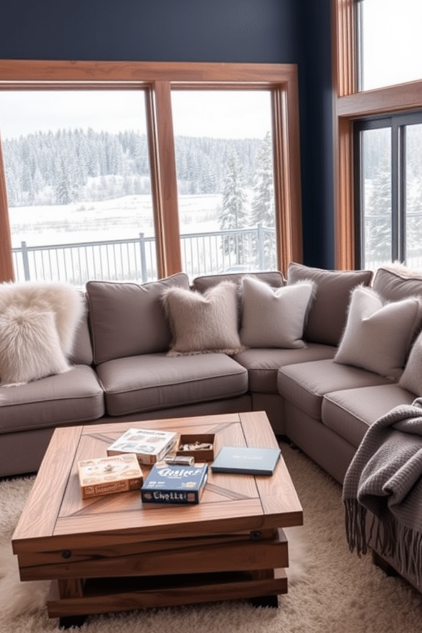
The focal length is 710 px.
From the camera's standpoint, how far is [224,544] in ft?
7.63

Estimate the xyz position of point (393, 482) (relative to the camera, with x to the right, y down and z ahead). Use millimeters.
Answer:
(568, 517, 2177)

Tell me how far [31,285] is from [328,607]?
243 centimetres

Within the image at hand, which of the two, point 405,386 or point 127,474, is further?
point 405,386

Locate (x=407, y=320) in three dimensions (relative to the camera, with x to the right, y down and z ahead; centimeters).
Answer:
(95, 2, 335)

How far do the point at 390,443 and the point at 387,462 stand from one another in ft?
0.39

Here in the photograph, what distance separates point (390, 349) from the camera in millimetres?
3401

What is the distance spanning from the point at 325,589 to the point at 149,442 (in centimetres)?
84

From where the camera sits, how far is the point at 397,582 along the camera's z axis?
8.38ft

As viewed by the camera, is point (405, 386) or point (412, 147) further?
point (412, 147)

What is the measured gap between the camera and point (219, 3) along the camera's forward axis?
5.11m

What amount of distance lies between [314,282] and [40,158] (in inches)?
87.5

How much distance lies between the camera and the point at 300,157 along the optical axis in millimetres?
5514

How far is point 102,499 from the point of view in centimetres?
241

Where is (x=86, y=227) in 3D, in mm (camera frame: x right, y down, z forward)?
(-914, -655, 5279)

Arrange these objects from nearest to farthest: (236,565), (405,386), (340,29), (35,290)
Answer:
(236,565) → (405,386) → (35,290) → (340,29)

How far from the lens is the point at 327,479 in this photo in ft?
11.3

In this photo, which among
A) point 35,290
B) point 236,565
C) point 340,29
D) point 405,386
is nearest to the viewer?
point 236,565

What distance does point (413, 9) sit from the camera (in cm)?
425

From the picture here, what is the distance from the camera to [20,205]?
16.8ft

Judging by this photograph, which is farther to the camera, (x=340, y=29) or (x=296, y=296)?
(x=340, y=29)

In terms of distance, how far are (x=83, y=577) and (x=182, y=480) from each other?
0.43 m

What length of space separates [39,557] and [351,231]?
366cm
